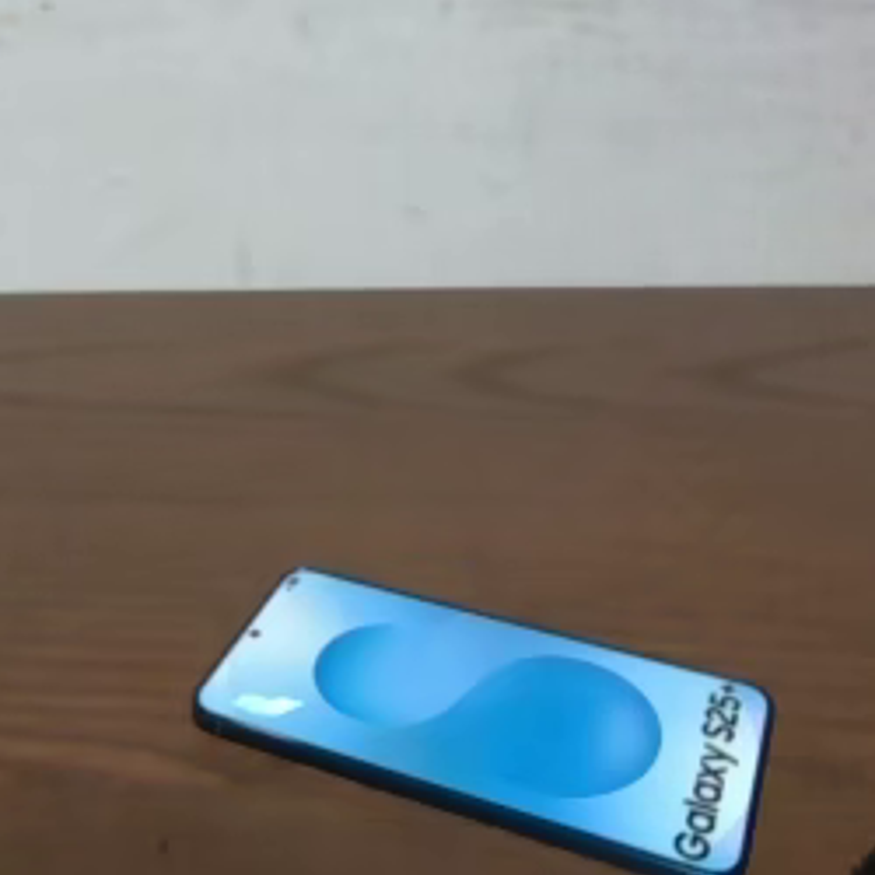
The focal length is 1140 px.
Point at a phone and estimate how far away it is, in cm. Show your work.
Pixel: (561, 736)
Edges: (233, 645), (758, 795)
Apparent size = sqrt((758 - 233)^2 + (795 - 645)^2) = 546 px
Real size ≈ 15.6 cm
Depth = focal length * real size / apparent size = 1140 * 15.6 / 546 = 32.6 cm
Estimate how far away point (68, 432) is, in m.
0.483
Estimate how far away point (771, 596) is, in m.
0.377
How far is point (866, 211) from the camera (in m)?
0.575
